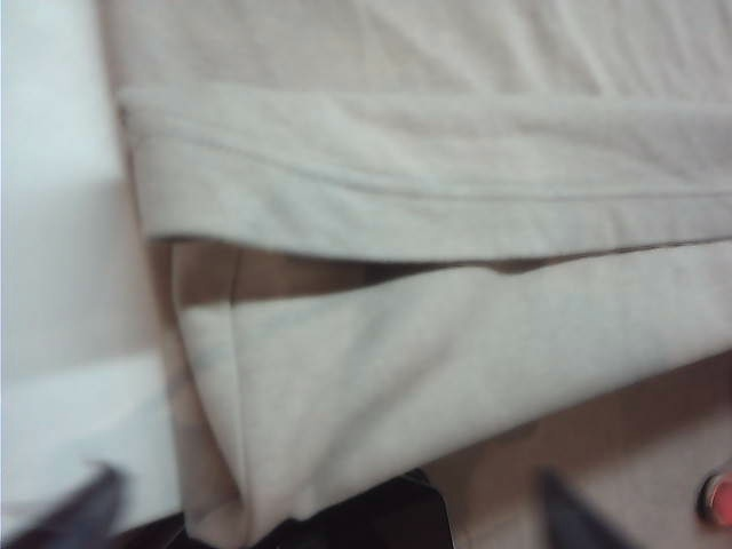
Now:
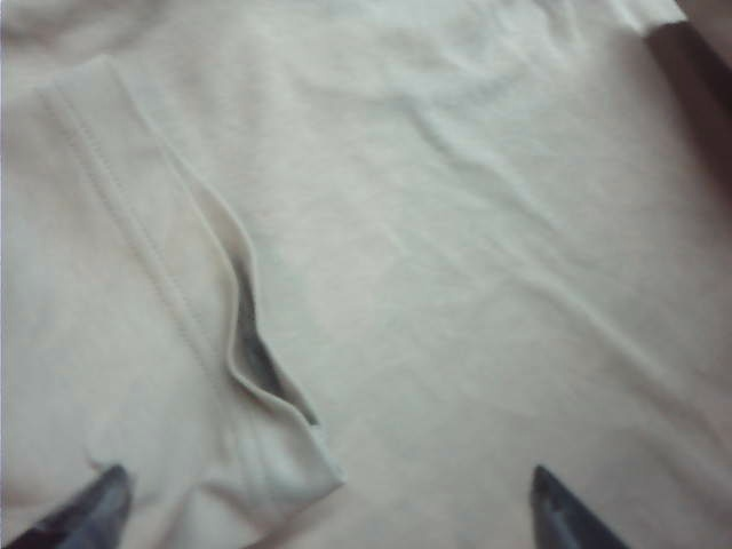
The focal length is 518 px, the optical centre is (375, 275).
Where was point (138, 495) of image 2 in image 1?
on the gripper
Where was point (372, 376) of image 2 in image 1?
out of view
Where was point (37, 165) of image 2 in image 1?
out of view
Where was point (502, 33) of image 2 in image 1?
out of view
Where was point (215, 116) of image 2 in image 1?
out of view
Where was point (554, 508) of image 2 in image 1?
on the gripper
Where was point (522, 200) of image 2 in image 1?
out of view
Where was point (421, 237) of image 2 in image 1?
out of view
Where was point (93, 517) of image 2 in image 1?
on the gripper
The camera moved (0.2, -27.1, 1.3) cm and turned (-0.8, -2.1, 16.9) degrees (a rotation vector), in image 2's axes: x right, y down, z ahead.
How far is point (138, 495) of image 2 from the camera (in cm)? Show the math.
Same point in image 1: it moves with the camera, so can't triangulate
Estimated depth ≈ 9.1 cm
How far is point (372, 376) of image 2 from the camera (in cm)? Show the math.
Same point in image 1: out of view, so can't triangulate
Estimated depth ≈ 19.7 cm
